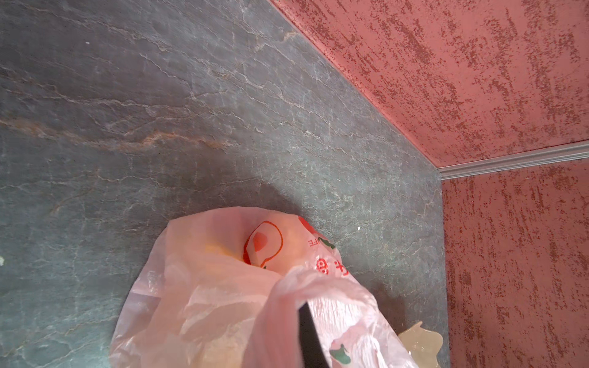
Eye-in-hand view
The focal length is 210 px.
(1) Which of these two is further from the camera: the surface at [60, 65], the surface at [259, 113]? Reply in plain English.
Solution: The surface at [259, 113] is further away.
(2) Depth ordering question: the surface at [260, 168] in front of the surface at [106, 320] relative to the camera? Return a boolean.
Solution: False
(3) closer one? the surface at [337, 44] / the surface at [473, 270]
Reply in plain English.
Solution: The surface at [337, 44], it seems.
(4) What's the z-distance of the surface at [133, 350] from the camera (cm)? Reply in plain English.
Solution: 17.0 centimetres.
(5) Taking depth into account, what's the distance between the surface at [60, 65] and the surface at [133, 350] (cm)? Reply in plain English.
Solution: It's about 23.0 centimetres.
